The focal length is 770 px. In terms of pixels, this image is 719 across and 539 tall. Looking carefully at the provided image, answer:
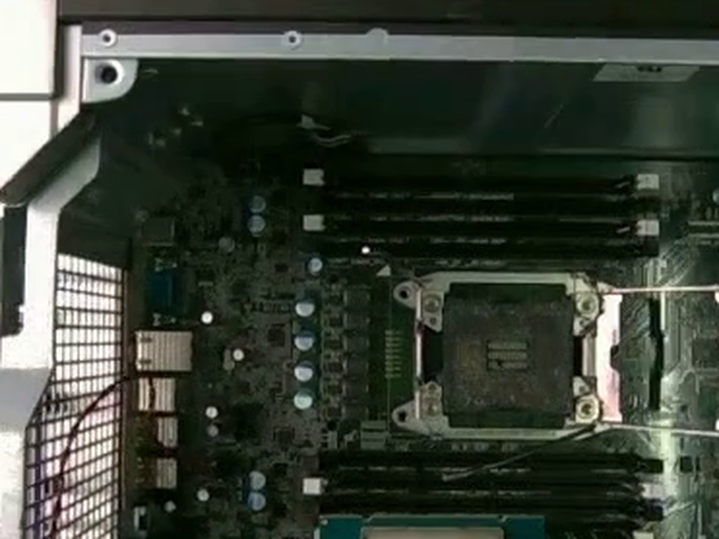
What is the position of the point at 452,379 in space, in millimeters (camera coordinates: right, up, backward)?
(42, -50, -345)

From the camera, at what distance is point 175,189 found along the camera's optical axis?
1.097 feet

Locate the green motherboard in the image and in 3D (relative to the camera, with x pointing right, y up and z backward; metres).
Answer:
[256, 417], at (-0.046, -0.067, -0.348)

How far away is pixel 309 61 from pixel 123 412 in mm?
175

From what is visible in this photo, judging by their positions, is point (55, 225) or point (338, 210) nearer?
point (55, 225)

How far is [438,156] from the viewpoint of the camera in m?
0.355

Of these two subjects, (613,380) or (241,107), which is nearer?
(241,107)

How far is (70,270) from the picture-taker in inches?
9.35

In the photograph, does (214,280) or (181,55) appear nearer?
(181,55)

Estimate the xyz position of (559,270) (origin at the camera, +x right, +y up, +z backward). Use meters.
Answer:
(0.091, -0.001, -0.348)

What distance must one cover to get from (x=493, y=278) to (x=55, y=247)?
0.640 ft

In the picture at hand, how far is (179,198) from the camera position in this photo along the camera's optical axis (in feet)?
1.173

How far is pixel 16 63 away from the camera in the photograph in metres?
0.211

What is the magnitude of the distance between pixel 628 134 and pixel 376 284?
0.411 feet

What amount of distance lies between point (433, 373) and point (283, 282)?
79mm

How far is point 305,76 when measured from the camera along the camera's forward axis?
228mm

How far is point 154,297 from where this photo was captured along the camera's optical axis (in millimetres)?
350

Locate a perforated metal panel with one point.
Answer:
(82, 417)

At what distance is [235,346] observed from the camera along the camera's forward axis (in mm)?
351

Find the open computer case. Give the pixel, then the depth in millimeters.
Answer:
[545,49], 207 millimeters
